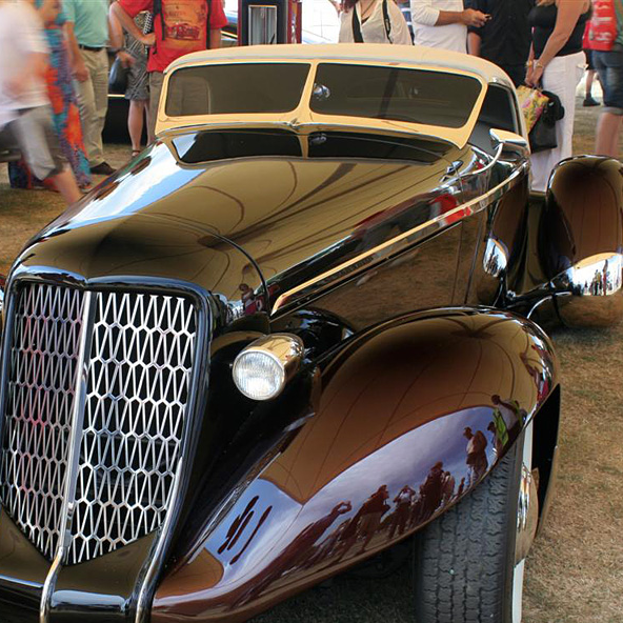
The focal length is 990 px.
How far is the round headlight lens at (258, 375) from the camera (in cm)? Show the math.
Opposite edges: (231, 375), (286, 375)
Actual span ≈ 13.3 cm
Span in pixels = 286 - 231 = 55 px
Distance = focal length · actual span / span in pixels = 990 · 13.3 / 55 = 239.4 cm
